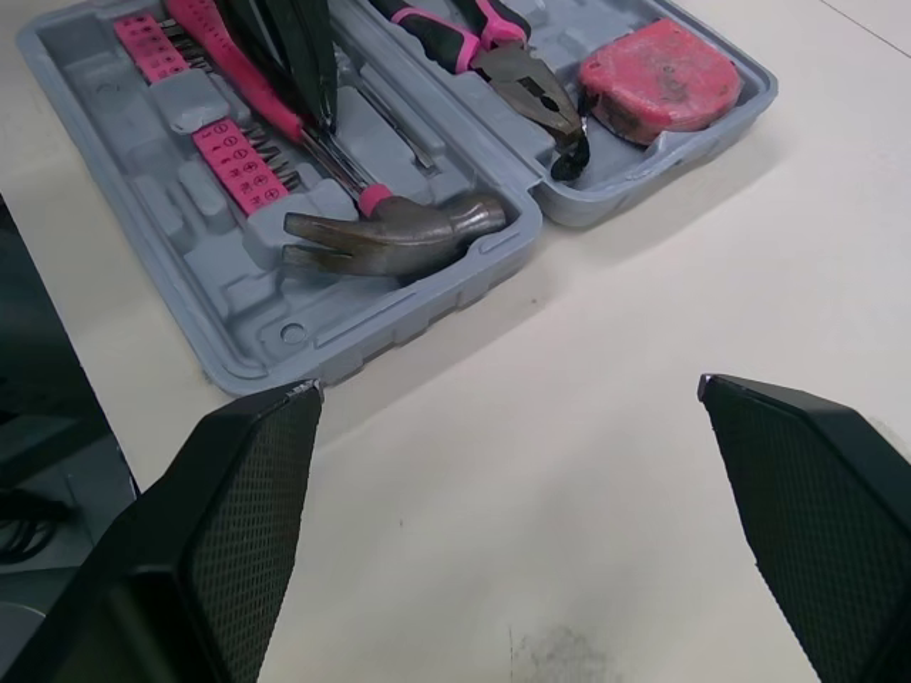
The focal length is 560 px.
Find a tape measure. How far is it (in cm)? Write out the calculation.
Position in the image: (659, 80)
Opposite edges: (594, 115), (722, 54)
Size in pixels = √((722 - 594)² + (115 - 54)²) = 142 px
Physical size ≈ 6.1 cm
Depth = focal length · physical size / size in pixels = 560 · 6.1 / 142 = 24.1 cm
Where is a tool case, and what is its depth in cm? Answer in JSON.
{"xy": [414, 309], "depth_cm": 17.6}
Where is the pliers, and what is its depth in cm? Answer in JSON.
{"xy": [498, 56], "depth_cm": 23.9}
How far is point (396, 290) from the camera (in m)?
0.177
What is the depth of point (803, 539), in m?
0.073
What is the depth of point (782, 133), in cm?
24.5
